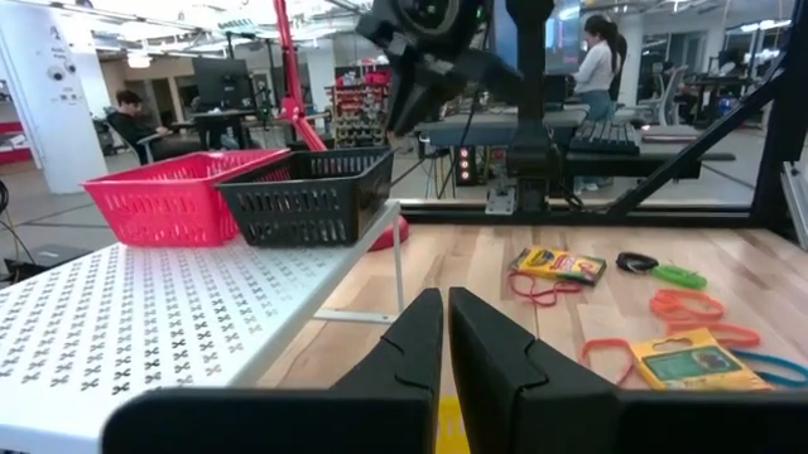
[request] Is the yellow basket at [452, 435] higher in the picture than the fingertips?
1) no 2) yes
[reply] 1
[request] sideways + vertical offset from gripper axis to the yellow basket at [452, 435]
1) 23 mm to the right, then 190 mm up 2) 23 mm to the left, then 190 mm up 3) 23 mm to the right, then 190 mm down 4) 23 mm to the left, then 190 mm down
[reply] 3
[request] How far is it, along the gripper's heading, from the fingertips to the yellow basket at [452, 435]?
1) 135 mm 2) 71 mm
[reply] 1
